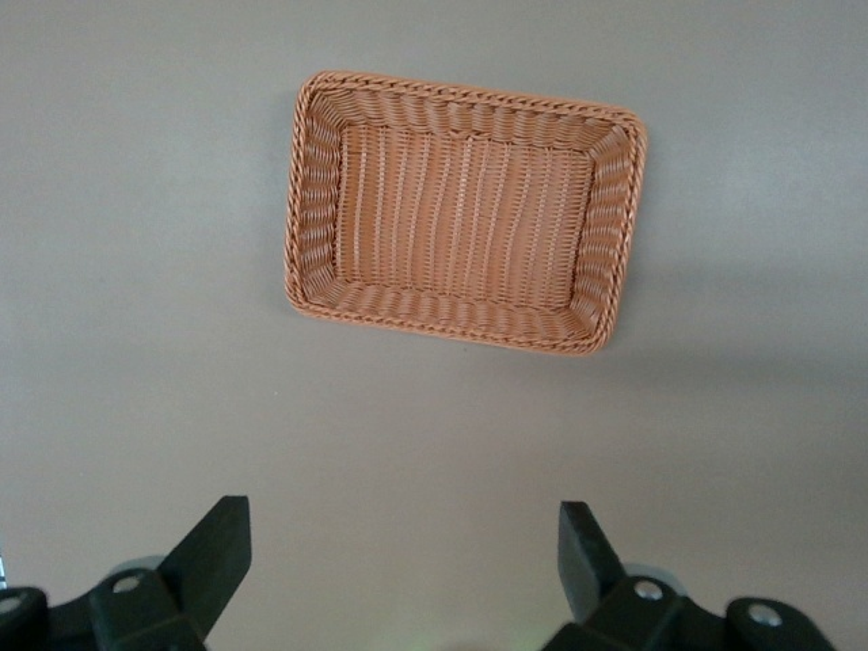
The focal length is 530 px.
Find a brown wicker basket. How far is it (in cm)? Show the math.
Location: (459, 210)
Endpoints: (289, 189), (630, 235)
Apparent size = √((630 − 289)² + (235 − 189)²) = 344 px
Actual size ≈ 34.4 cm
Depth = focal length × actual size / apparent size = 530 × 34.4 / 344 = 53.0 cm
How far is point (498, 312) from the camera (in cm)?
58.2
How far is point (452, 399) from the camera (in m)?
0.627
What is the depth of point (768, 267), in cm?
57.4
